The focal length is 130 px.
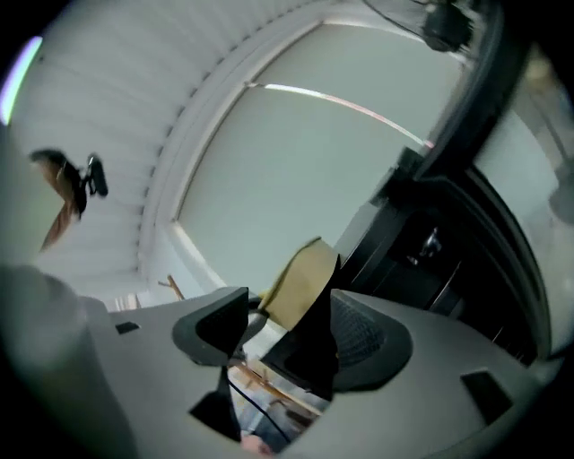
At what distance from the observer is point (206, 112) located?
0.99 meters

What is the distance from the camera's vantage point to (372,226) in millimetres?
134

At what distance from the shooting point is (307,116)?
0.84 meters

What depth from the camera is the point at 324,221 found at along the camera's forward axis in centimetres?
81.5

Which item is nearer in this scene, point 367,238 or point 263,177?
point 367,238

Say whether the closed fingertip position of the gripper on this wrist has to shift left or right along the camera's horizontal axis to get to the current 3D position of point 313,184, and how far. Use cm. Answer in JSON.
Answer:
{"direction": "right", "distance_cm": 16.7}

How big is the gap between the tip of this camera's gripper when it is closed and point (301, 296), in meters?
0.05

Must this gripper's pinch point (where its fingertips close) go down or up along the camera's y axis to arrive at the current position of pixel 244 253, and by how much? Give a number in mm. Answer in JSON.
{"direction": "down", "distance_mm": 155}

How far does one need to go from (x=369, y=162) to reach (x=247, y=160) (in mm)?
875

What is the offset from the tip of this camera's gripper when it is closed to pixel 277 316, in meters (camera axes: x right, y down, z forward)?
(-0.006, 0.057, 0.040)

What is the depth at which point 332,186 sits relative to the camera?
80.0 centimetres

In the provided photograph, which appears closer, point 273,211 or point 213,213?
point 273,211

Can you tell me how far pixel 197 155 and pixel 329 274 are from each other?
1.62 meters

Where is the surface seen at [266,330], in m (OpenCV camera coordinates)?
(-0.158, 0.769, 0.845)

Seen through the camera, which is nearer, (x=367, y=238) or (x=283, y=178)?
(x=367, y=238)

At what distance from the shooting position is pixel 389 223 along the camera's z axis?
12.7 centimetres

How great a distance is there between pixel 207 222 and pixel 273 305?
122.7 cm

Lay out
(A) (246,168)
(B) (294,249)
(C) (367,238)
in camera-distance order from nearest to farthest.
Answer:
(C) (367,238)
(B) (294,249)
(A) (246,168)

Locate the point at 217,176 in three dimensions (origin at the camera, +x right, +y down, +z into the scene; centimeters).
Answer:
(-63.7, -44.9, 109.9)

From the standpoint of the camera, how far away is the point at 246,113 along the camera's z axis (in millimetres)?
1020

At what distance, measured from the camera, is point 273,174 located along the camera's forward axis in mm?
921

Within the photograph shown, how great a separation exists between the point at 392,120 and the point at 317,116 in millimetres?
542

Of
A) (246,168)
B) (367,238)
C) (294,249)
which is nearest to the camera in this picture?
(367,238)

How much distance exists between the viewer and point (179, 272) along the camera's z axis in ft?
3.45

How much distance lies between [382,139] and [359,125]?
180mm

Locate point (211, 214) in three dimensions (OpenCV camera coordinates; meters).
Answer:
(-0.690, -0.101, 1.116)

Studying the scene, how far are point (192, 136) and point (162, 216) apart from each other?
0.94 meters
